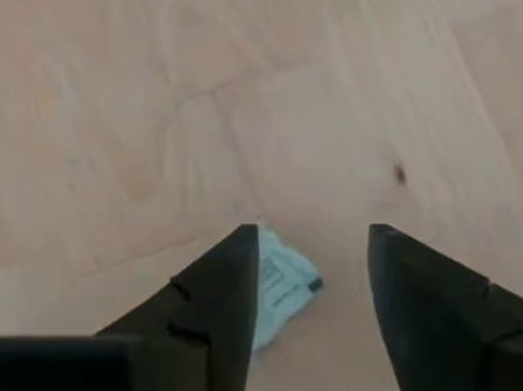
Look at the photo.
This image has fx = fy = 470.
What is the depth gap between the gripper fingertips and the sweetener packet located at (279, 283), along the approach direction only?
0.021 meters
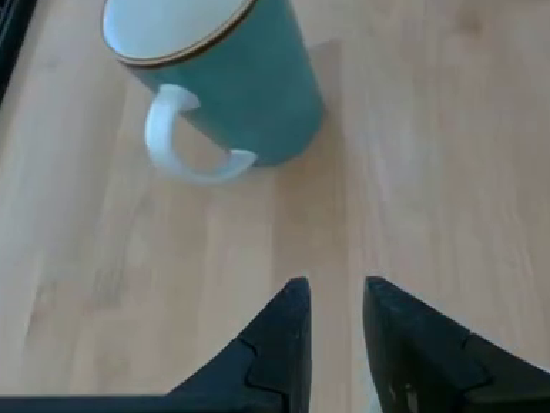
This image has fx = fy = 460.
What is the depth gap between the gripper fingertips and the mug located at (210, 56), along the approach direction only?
0.123 meters
